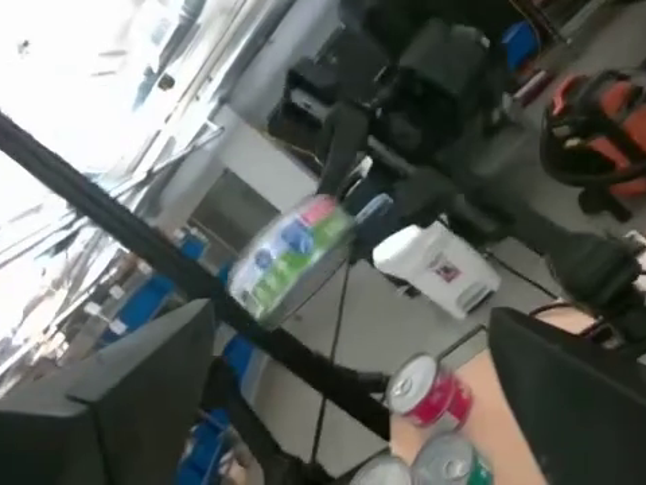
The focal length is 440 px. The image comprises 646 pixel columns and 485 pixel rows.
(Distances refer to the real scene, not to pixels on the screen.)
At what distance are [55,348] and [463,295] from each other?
3.204 m

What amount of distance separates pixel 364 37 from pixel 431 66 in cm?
9.7

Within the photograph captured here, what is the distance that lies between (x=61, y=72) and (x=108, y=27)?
0.559 m

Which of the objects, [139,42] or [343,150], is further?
[139,42]

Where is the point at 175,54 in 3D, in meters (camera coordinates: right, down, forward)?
(-1.348, -1.716, 3.958)

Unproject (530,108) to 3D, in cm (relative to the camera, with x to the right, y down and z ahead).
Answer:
(166.3, -107.0, 350.5)

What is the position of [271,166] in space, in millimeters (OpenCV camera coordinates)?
(-607, -888, 5107)

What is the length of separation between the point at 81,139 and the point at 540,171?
381.1 cm

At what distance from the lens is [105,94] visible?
3949mm

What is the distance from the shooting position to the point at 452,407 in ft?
1.675

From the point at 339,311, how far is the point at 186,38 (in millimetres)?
2868

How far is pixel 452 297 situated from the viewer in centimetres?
242.9

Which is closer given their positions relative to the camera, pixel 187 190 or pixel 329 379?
pixel 329 379

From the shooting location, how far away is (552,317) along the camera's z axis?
728 mm

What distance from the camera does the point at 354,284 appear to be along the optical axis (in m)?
4.293

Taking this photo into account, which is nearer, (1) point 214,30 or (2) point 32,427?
(2) point 32,427

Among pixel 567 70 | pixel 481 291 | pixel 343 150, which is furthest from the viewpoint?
pixel 567 70

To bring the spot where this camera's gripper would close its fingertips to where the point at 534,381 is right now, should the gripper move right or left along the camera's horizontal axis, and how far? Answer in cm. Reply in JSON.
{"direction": "right", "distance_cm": 3.4}

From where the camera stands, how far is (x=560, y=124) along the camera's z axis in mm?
1896

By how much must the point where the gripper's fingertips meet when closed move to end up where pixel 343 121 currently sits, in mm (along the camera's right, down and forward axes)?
(5, -97, 173)

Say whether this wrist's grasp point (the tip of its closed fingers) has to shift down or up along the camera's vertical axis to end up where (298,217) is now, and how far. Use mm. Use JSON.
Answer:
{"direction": "up", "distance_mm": 32}

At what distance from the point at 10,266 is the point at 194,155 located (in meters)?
2.332

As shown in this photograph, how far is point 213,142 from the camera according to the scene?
5.029m

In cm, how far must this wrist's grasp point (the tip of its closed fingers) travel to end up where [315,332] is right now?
422.8

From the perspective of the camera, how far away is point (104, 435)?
2.26 inches

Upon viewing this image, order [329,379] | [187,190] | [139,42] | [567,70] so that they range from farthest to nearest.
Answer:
[187,190] > [139,42] > [567,70] > [329,379]

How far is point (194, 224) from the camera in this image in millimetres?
4980
